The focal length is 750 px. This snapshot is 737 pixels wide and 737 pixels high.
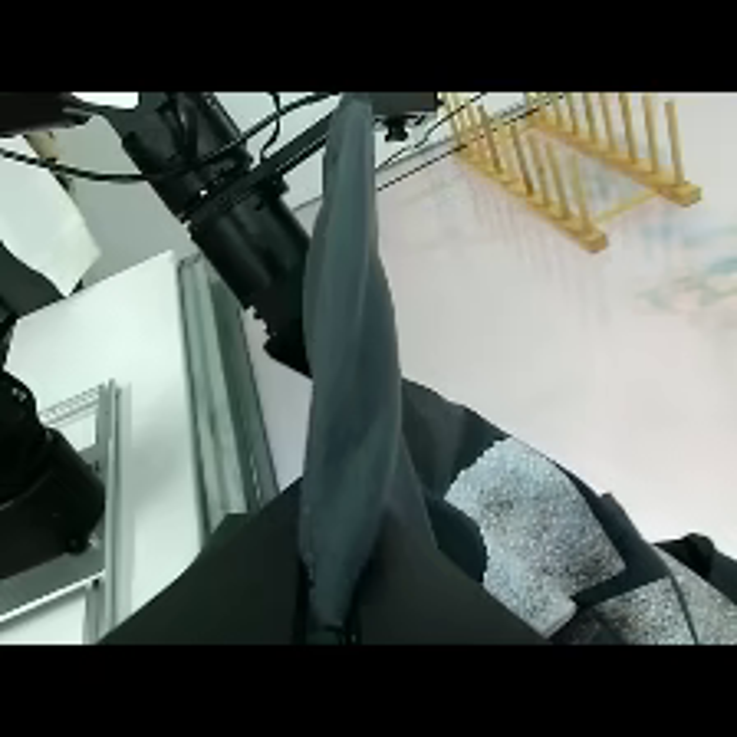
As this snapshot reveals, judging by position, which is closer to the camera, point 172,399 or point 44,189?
point 172,399

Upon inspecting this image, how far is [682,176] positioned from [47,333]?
2.905 ft

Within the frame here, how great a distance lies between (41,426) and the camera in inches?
27.54

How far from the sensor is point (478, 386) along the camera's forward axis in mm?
683

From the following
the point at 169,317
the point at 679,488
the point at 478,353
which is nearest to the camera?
the point at 679,488

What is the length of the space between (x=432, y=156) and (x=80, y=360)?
23.06 inches

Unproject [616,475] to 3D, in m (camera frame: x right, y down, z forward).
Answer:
(0.217, 0.049, 0.550)

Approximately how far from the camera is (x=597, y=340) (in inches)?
26.48

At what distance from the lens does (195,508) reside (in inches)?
27.75

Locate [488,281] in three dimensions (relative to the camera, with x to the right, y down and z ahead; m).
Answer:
(0.181, -0.137, 0.811)

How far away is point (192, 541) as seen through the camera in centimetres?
67.3

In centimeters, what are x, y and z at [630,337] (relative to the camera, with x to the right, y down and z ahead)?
(27.1, -6.2, 65.9)

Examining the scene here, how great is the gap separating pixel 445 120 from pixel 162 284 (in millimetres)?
499

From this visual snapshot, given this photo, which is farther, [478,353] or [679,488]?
[478,353]

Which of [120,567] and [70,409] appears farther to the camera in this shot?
[70,409]

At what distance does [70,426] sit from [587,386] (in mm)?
591

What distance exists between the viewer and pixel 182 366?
0.92m

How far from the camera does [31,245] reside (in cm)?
121.4

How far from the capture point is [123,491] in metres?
0.76

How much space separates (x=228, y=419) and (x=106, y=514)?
0.16 meters

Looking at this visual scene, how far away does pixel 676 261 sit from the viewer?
713mm

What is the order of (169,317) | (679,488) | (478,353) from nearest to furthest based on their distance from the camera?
(679,488), (478,353), (169,317)

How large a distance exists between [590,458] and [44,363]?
31.08 inches
